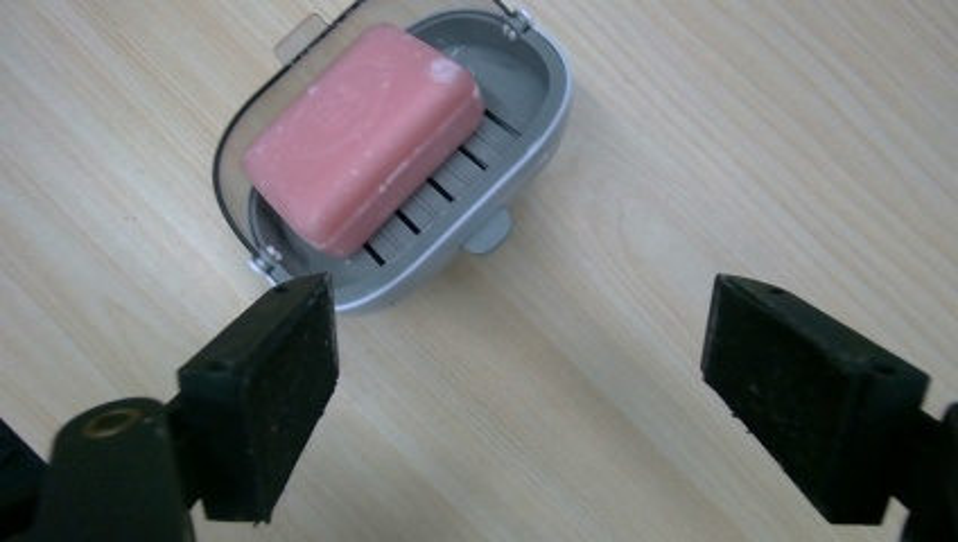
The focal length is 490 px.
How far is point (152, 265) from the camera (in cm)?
21.5
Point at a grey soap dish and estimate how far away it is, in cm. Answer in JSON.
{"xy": [453, 220], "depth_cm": 16.6}
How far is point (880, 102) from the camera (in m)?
0.226
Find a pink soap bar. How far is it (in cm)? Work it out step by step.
Location: (385, 116)
Edge pixels: (282, 219), (443, 57)
Span in pixels = √((443 − 282)² + (219 − 57)²) = 228 px
Actual span ≈ 7.8 cm
Distance = focal length × actual span / span in pixels = 490 × 7.8 / 228 = 16.8 cm
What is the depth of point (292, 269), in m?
0.181
